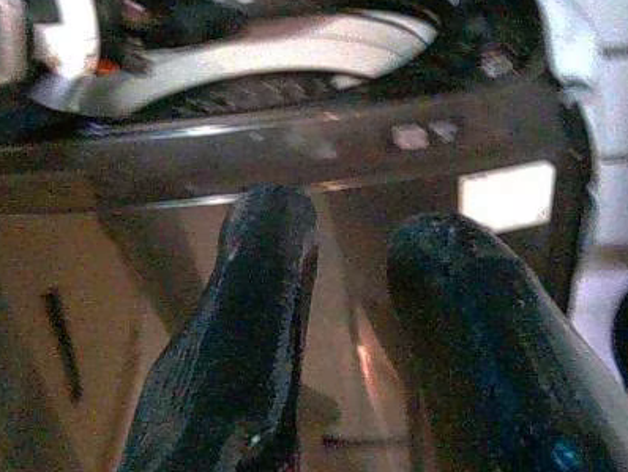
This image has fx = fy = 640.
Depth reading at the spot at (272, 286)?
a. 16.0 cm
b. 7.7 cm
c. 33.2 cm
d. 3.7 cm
b
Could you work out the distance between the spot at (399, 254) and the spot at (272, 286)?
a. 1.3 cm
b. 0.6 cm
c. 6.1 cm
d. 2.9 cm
d
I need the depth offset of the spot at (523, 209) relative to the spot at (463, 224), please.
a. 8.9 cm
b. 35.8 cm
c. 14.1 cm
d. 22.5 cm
b
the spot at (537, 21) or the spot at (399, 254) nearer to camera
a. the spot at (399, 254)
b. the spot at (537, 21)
a
